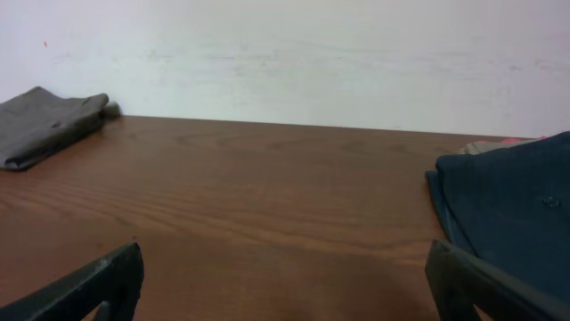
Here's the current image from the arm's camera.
**Question:** Relative to the gripper, is the navy cloth at <500, 190> on the left? (yes/no)
**Answer:** No.

**Question:** After going 10 cm forward, am I still short of the navy cloth at <500, 190>? (yes/no)
**Answer:** Yes.

